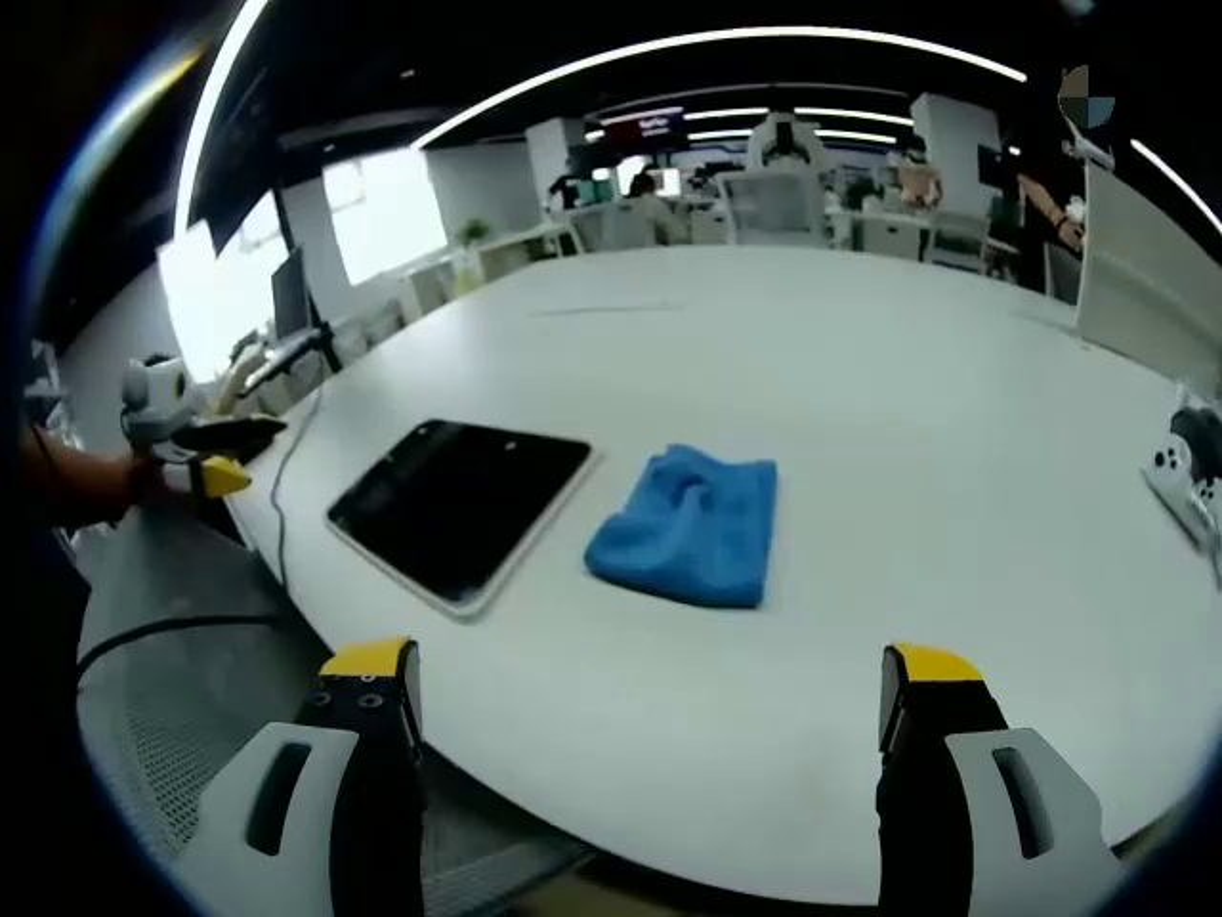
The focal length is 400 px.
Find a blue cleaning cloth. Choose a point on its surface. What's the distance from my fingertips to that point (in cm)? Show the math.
Where the fingertips would meet: at (664, 632), depth ≈ 12.8 cm
Blue cleaning cloth: at (690, 539), depth ≈ 20.7 cm
Ahead = object depth − fingertip depth = 20.7 − 12.8 = 7.9 cm
Right of the fingertips ≈ 2.0 cm
Down from the fingertips ≈ -1.8 cm
Distance = √(ahead² + right² + down²) = √(7.9² + 2.0² + (-1.8)²) = 8.3 cm
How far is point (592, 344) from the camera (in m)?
0.486
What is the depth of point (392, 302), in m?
4.102
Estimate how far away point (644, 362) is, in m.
0.420
